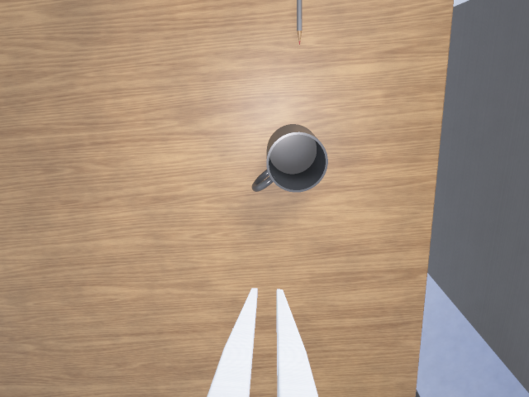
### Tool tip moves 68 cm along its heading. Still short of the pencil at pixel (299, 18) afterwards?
no

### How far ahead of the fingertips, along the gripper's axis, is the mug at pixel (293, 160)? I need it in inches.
Approximately 13.2 in.

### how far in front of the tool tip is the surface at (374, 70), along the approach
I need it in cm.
34.0 cm forward.

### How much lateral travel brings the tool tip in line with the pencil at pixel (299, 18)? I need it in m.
About 0.036 m right, I think.

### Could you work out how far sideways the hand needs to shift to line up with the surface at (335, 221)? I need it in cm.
For the surface at (335, 221): 10.6 cm right.

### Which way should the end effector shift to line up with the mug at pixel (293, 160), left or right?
Easy: right.

